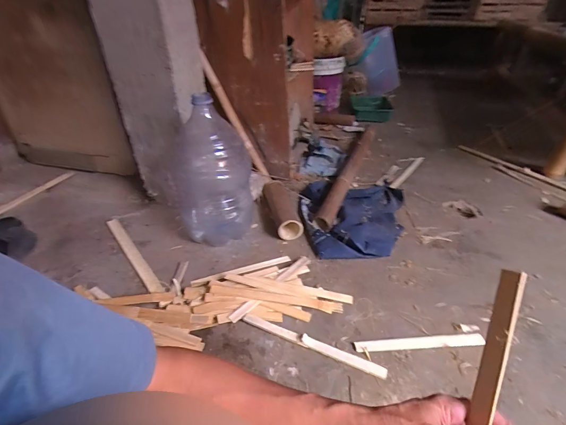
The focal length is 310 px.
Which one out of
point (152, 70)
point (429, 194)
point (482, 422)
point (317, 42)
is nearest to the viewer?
point (482, 422)

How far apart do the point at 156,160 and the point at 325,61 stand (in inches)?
44.27

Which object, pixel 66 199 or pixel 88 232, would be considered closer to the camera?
pixel 88 232

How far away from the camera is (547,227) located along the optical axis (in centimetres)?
108.0

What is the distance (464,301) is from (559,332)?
0.693ft

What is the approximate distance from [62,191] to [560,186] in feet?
6.875

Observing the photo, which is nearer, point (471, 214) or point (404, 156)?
point (471, 214)

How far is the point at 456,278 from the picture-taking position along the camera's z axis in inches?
35.60

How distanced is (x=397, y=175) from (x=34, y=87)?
1.636 meters

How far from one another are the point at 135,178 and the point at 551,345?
1.493 m

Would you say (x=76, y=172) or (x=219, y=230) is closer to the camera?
(x=219, y=230)

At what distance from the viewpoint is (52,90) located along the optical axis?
1.351 metres

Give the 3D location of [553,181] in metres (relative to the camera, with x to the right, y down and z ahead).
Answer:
(1.117, -0.128, 1.296)

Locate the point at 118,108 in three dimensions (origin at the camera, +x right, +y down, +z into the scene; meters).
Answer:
(-0.636, -0.401, 1.210)

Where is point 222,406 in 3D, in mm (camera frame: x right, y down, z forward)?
(-64, 204, 330)

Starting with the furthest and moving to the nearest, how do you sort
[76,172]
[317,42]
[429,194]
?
[317,42] > [76,172] > [429,194]

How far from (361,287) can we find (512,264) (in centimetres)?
46.6

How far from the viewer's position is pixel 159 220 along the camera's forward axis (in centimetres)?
122.0

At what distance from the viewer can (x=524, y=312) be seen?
2.642ft

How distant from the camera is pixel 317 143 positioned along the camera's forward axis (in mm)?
1650

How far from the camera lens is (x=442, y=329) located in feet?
2.527

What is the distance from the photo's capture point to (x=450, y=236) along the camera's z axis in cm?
105.0

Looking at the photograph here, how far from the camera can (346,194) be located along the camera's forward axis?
4.131 ft
